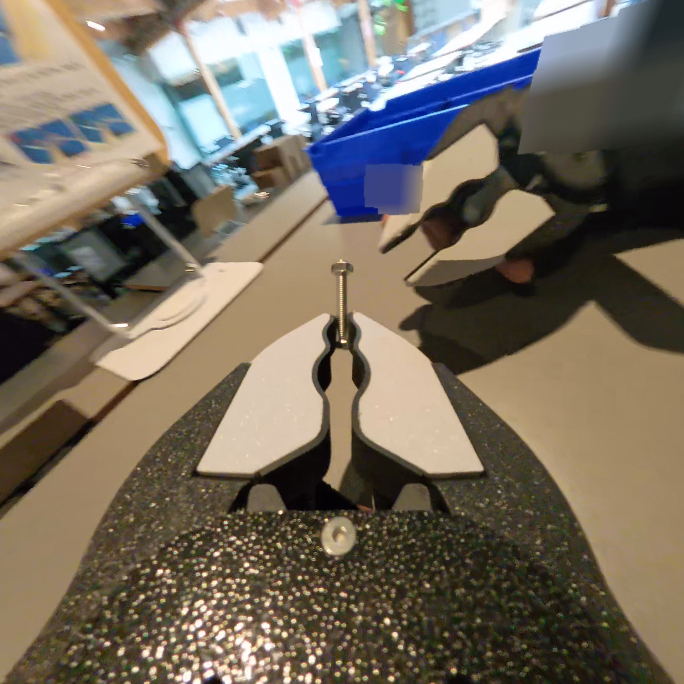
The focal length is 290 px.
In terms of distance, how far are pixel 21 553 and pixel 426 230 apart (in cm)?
38.1

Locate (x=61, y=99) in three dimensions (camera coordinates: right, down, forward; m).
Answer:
(-0.316, -0.272, 0.323)

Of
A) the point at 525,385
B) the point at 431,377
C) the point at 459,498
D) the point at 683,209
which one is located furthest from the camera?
the point at 683,209

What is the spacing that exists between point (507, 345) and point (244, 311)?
28.0 centimetres

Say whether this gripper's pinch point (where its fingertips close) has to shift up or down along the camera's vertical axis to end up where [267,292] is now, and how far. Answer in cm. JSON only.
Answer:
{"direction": "up", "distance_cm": 5.3}

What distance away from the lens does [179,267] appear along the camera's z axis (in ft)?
6.048

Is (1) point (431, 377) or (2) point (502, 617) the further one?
(1) point (431, 377)

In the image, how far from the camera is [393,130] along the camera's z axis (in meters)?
0.329

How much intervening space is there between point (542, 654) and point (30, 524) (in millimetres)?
342

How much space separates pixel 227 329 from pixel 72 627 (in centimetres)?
31.1

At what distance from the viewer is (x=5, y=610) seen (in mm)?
181

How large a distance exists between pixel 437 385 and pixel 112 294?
4312 millimetres

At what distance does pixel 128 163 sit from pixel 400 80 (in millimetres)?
5670

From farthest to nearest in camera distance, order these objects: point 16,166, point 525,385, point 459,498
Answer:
point 16,166, point 525,385, point 459,498

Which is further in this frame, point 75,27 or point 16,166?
point 75,27

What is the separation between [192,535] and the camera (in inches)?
1.96

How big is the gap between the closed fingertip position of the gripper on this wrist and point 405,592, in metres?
0.112

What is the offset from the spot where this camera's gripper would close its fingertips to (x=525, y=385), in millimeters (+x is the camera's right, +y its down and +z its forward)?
(113, 36, 33)

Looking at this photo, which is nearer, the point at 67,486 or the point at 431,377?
the point at 431,377

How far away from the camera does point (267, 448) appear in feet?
0.226

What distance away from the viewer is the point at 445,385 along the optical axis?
0.089 metres

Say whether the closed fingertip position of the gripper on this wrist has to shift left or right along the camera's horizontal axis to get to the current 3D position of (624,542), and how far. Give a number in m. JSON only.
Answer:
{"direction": "right", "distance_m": 0.116}

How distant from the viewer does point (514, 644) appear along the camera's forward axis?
0.129 ft

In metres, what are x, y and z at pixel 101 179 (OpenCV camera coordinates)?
(-0.285, -0.192, 0.339)

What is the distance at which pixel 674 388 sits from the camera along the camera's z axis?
15.0cm

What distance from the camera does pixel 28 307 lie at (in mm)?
3988

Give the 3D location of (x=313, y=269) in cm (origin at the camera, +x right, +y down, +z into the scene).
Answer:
(-3.7, -9.3, 37.1)
